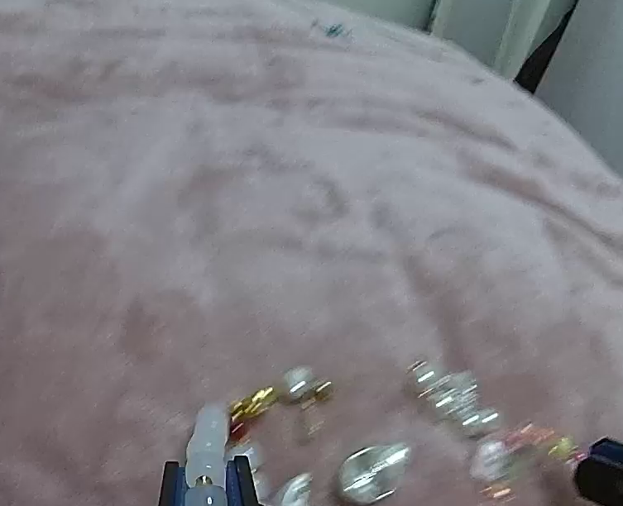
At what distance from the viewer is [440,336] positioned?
23.7 centimetres

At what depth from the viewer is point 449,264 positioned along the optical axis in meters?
0.284

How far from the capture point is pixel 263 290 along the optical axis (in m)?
0.212

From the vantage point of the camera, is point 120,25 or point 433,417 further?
point 120,25

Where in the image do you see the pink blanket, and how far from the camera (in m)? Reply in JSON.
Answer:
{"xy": [191, 175], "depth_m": 0.257}

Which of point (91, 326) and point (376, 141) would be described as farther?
point (376, 141)

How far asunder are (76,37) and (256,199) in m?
0.244

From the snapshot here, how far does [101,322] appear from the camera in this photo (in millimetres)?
168

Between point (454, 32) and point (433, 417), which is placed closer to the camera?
point (433, 417)

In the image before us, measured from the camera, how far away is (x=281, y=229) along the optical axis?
25.0 centimetres

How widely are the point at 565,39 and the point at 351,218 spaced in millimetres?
1879

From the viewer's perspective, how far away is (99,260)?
19.0cm

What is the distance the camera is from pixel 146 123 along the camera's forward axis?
285mm

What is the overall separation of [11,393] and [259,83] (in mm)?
312

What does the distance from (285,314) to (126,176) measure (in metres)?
0.107

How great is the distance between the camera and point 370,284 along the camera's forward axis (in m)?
0.243

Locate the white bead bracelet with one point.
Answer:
(206,452)

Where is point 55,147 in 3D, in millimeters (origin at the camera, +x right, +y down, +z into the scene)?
(-130, -60, 239)

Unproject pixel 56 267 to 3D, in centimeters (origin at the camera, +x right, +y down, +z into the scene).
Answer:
(-9.7, 0.3, 17.9)
